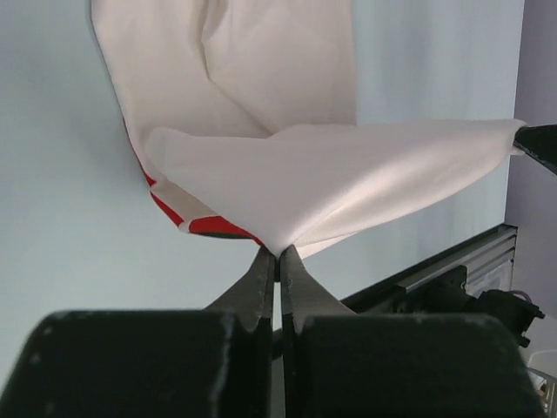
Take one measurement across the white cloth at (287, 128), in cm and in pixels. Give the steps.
True span ~ 31.0 cm
Edge pixels: (127, 128), (518, 128)
Span in pixels = 518 - 127 = 391 px
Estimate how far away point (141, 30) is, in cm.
26.6
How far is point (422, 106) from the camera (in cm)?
47.9
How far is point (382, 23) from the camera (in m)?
0.410
